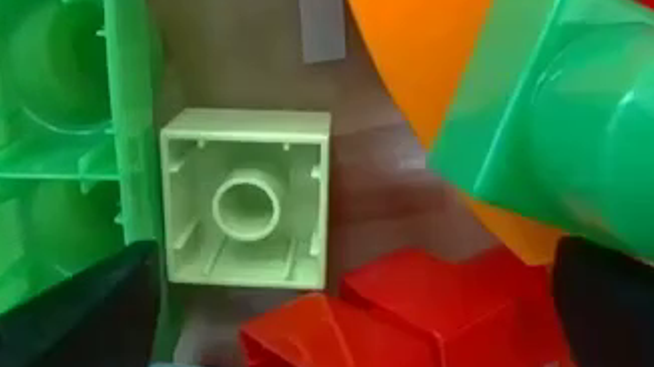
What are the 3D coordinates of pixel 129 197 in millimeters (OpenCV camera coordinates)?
(-33, 2, 108)

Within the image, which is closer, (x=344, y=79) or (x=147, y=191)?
(x=147, y=191)

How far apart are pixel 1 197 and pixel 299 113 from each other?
61mm

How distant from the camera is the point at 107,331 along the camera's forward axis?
84 millimetres

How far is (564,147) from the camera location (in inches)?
2.99

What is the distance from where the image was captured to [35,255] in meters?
0.12

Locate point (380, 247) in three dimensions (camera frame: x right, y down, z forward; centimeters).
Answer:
(1.2, 1.5, 15.5)

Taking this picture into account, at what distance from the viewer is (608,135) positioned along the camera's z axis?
7.0 cm

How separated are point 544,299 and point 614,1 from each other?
0.06 meters

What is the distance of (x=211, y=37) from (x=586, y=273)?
0.293 feet

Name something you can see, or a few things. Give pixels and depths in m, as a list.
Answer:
- green studded block (636,145): 0.069 m

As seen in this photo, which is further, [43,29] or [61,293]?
[43,29]

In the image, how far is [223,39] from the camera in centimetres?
14.1

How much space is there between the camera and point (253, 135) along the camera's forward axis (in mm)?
117

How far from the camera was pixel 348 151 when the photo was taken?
0.485 feet

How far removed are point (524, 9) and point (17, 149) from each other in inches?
3.53

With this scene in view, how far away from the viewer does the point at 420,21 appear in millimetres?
100

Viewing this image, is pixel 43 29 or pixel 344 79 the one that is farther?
pixel 344 79
